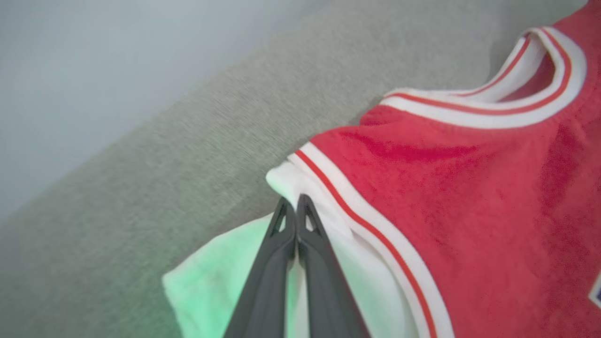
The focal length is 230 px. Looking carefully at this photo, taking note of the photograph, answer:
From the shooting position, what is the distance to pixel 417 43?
0.207 meters

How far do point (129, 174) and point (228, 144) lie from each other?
0.196 ft

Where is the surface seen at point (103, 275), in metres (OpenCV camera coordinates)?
(-0.100, 0.058, 0.114)

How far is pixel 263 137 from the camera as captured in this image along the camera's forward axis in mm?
152

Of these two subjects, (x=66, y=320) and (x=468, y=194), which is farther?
(x=468, y=194)

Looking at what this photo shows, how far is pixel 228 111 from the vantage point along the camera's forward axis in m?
0.158

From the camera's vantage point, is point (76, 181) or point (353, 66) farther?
point (353, 66)

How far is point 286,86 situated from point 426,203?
12.3 centimetres

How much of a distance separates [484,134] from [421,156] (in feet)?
0.156

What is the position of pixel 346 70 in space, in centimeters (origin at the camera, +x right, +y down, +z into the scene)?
(3.8, -7.3, 18.2)

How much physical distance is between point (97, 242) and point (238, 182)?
3.15 inches

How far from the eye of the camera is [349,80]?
7.04 inches

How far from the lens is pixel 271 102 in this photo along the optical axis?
6.43 inches

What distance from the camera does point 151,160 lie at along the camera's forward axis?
0.139 metres

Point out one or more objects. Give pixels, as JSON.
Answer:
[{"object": "pale wall", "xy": [94, 70]}]

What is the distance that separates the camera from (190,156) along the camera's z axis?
0.467 ft

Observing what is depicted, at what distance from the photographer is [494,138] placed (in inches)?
5.88
